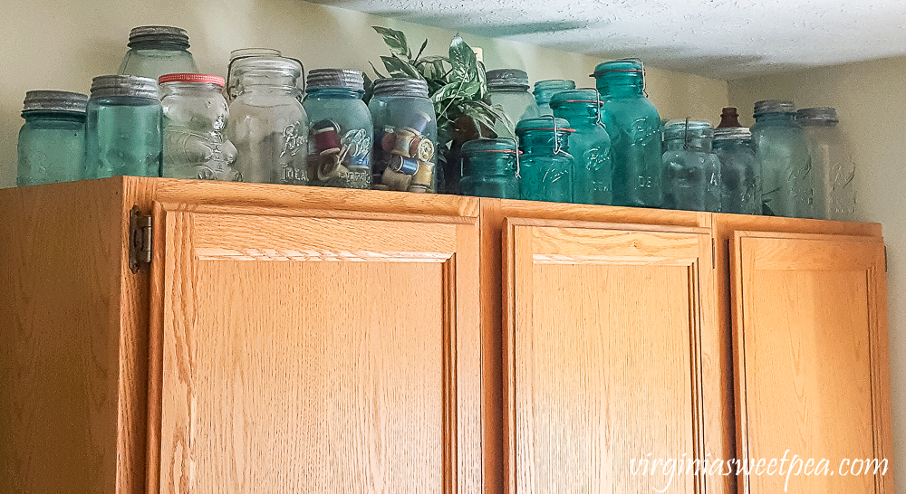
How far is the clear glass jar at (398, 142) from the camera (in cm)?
123.3
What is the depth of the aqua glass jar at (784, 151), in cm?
186.4
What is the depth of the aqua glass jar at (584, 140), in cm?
148.8
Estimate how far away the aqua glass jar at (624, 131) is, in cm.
156.1
